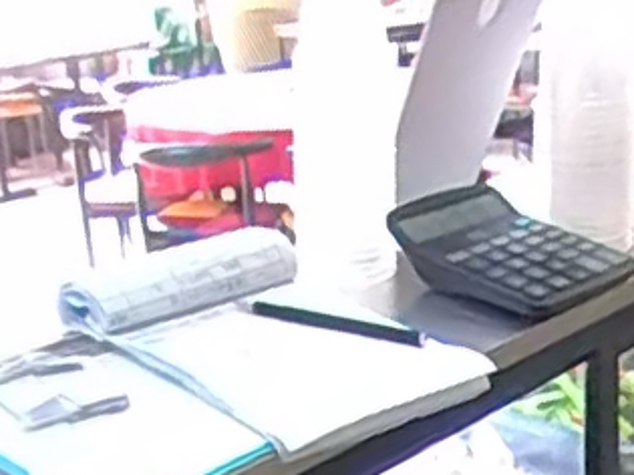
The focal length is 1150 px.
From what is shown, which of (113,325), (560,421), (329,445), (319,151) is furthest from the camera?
(560,421)

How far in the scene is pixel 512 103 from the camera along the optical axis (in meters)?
0.901

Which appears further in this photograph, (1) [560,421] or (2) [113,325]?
(1) [560,421]

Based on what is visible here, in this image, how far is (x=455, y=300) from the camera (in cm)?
74.1

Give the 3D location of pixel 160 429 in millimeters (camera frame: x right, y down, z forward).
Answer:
(-87, 107, 637)

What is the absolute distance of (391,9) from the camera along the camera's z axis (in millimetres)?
694

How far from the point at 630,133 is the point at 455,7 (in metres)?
0.159

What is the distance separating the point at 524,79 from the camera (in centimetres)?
90.0

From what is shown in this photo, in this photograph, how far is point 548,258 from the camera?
76.6 cm

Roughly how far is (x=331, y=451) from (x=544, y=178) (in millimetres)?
478

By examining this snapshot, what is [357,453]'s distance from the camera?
605mm

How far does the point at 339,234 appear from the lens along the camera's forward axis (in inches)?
34.23

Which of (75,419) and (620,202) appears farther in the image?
(620,202)

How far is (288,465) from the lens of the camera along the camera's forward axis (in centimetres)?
56.6

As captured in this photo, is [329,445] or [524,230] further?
[524,230]

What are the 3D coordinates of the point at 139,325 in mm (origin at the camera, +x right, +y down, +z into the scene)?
(-109, 54, 707)

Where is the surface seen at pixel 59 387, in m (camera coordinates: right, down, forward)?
(-0.145, 0.085, 0.650)

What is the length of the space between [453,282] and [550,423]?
1.384 ft

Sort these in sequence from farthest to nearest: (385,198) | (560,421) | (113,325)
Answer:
(560,421) > (385,198) > (113,325)

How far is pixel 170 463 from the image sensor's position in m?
0.651

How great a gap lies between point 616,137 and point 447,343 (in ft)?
0.746

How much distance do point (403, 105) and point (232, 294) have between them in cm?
17.6

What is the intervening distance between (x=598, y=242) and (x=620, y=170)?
55 mm
